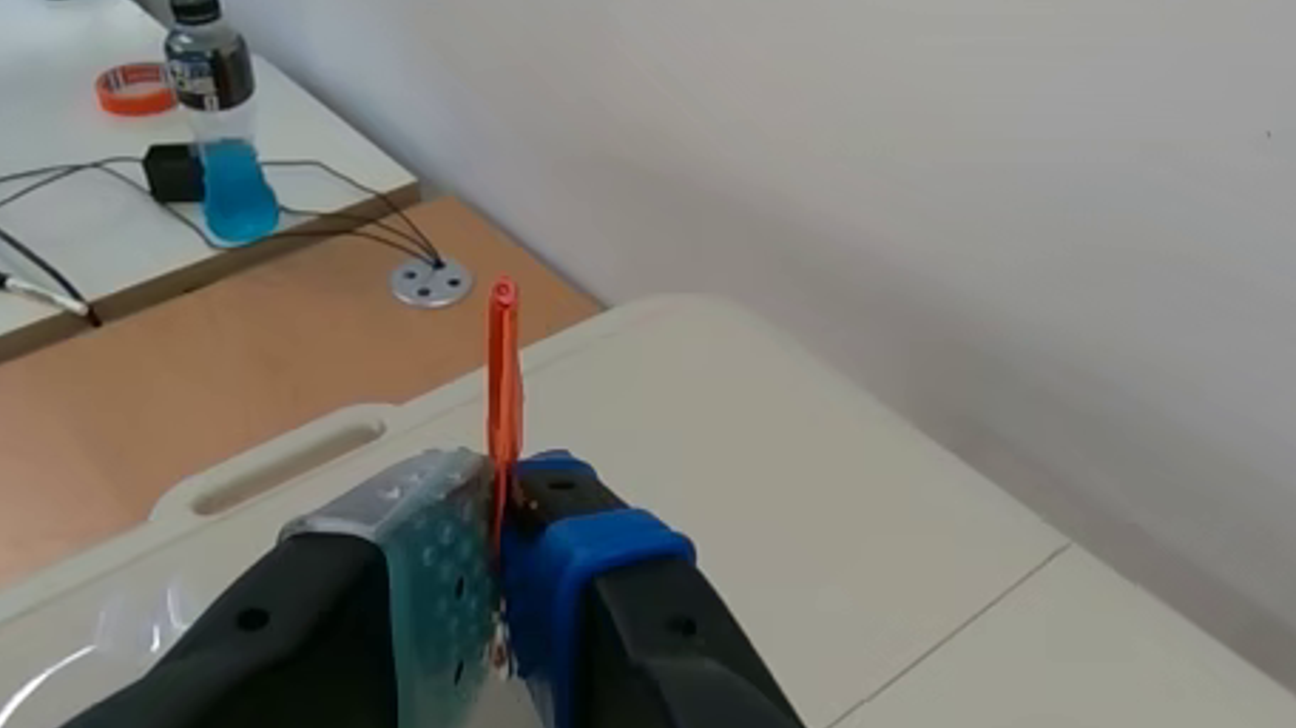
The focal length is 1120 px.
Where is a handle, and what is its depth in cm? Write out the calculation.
Position in the image: (297, 453)
Endpoints: (152, 520), (393, 410)
Size in pixels = sqrt((393 - 152)**2 + (520 - 410)**2) = 265 px
True size ~ 13.1 cm
Depth = focal length * true size / size in pixels = 1120 * 13.1 / 265 = 55.4 cm
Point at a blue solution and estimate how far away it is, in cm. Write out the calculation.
Position in the image: (240, 203)
Endpoints: (219, 143), (251, 240)
Size in pixels = sqrt((251 - 219)**2 + (240 - 143)**2) = 102 px
True size ~ 9.1 cm
Depth = focal length * true size / size in pixels = 1120 * 9.1 / 102 = 99.9 cm
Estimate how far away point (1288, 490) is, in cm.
57.9
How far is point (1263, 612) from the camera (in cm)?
62.2
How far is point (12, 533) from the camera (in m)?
0.797
